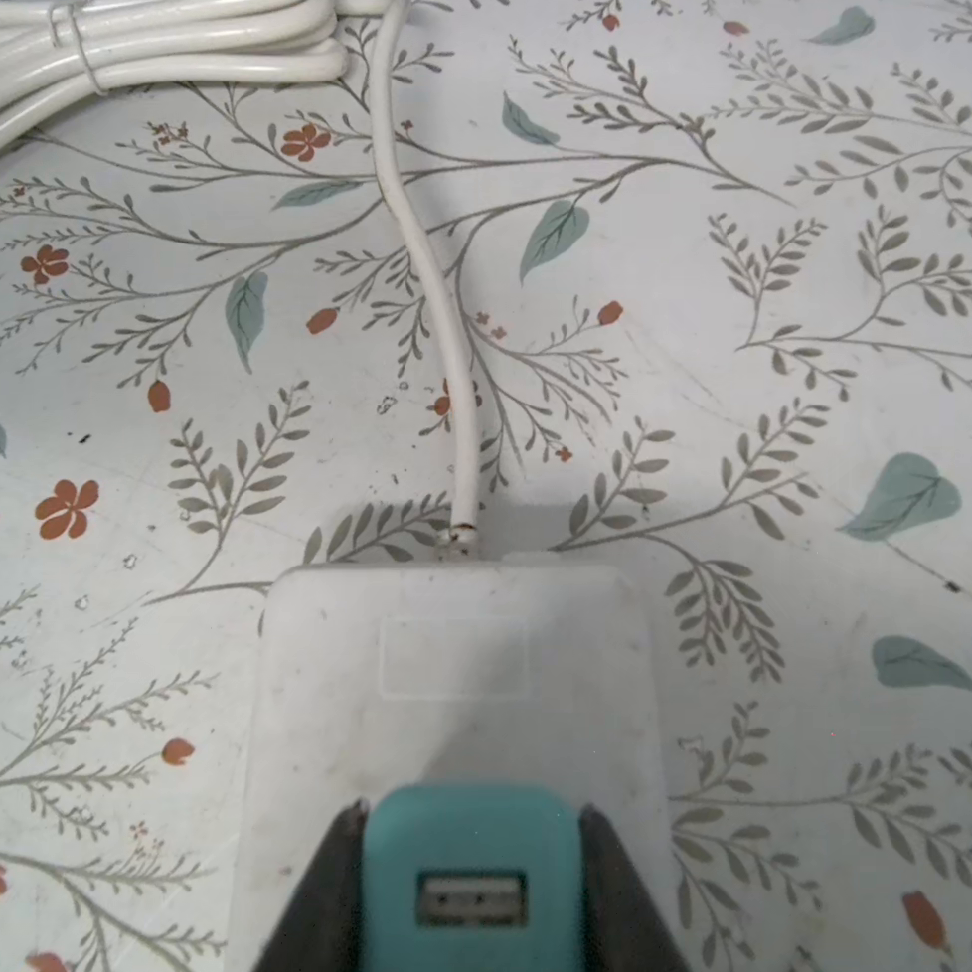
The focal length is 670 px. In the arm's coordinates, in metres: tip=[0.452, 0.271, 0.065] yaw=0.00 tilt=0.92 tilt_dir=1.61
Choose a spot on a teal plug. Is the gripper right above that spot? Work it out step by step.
Teal plug: at (471, 927)
Where the gripper would land: (467, 848)
Error right in the picture ≈ 0.001 m
Error up in the picture ≈ -0.007 m
Picture right, in the arm's axes = (cos(yaw), sin(yaw)) = (cos(0.00), sin(0.00)) = (1.000, 0.000)
Picture up, in the arm's axes = (-sin(yaw), cos(yaw)) = (0.000, 1.000)
Move = error right · picture right + error up · picture up = 0.001 · (1.000, 0.000) + (-0.007) · (0.000, 1.000) = (0.001, -0.007) m
New position = tip + move = (0.452, 0.271) + (0.001, -0.007) = (0.453, 0.264) m
Length of the move = √(0.001² + (-0.007)²) = 0.007 m
Lined up (within 0.02 m)? 0.007 < 0.02, so yes
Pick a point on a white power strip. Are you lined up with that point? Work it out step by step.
White power strip: at (453, 692)
Where the gripper would land: (467, 848)
Error right in the picture ≈ -0.004 m
Error up in the picture ≈ 0.023 m
Picture right, in the arm's axes = (cos(yaw), sin(yaw)) = (cos(0.00), sin(0.00)) = (1.000, 0.000)
Picture up, in the arm's axes = (-sin(yaw), cos(yaw)) = (0.000, 1.000)
Move = error right · picture right + error up · picture up = -0.004 · (1.000, 0.000) + 0.023 · (0.000, 1.000) = (-0.004, 0.023) m
New position = tip + move = (0.452, 0.271) + (-0.004, 0.023) = (0.448, 0.294) m
Length of the move = √((-0.004)² + 0.023²) = 0.023 m
Lined up (within 0.02 m)? 0.023 ≥ 0.02, so no
